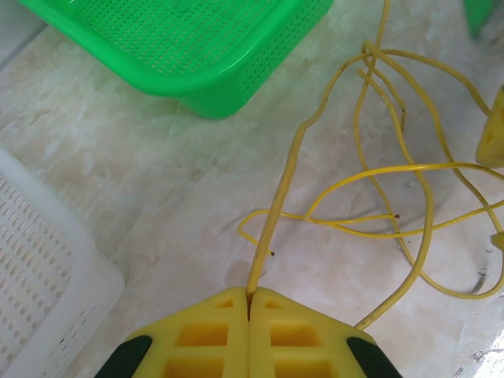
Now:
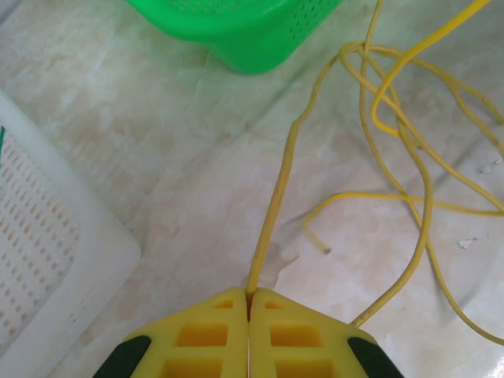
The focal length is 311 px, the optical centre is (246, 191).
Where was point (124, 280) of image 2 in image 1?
[109, 309]
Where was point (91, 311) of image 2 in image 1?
[80, 339]
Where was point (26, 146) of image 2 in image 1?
[23, 189]
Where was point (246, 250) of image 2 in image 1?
[221, 270]
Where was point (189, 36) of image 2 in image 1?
[160, 93]
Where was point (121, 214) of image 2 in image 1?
[105, 248]
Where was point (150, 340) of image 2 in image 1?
on the gripper
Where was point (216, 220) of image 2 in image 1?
[192, 246]
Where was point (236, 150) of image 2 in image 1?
[207, 184]
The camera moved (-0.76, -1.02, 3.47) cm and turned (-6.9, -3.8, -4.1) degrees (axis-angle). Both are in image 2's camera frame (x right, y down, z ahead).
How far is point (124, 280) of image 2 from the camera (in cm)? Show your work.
In image 1: (109, 309)
Lens distortion: small
Corrected for the turn = (109, 309) rotated by (6.9, 3.8, 4.1) degrees = (131, 257)
Disparity in y = 257 - 280 = -23 px
Pixels from centre = 257 - 191 = 66 px
Depth = (focal length * move down - pixels from centre * move ahead) / disparity = (311 * (-1.02) - 66 * 3.47) / (-23) = (-317.22 - 229.02) / (-23) = -546.24 / (-23) = 23.7 cm
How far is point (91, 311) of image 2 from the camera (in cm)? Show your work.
In image 1: (80, 339)
Lens distortion: small
Corrected for the turn = (80, 339) rotated by (6.9, 3.8, 4.1) degrees = (104, 281)
Disparity in y = 281 - 311 = -30 px
Pixels from centre = 281 - 191 = 90 px
Depth = (focal length * move down - pixels from centre * move ahead) / disparity = (311 * (-1.02) - 90 * 3.47) / (-30) = (-317.22 - 312.3) / (-30) = -629.52 / (-30) = 21.0 cm
